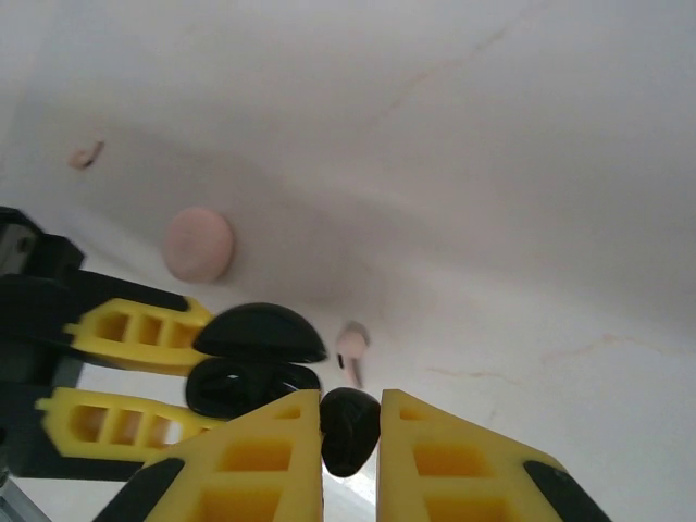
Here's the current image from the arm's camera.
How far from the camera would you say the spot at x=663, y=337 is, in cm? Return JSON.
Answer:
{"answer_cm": 18.3}
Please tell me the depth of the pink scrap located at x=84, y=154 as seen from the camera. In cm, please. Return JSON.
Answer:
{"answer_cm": 34.4}
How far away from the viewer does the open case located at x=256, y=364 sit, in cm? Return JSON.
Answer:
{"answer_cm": 15.3}
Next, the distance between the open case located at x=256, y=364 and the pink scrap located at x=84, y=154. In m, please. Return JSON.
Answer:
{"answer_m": 0.291}
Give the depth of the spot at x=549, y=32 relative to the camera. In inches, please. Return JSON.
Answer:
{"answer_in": 8.6}
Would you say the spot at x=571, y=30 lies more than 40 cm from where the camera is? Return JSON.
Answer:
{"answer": false}
